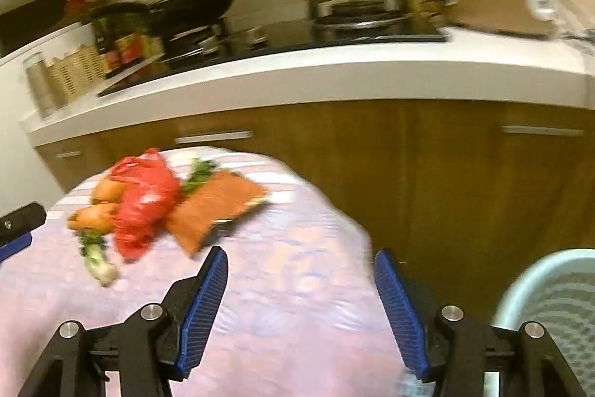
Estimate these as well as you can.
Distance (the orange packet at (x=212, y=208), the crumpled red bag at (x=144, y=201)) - 7.8 centimeters
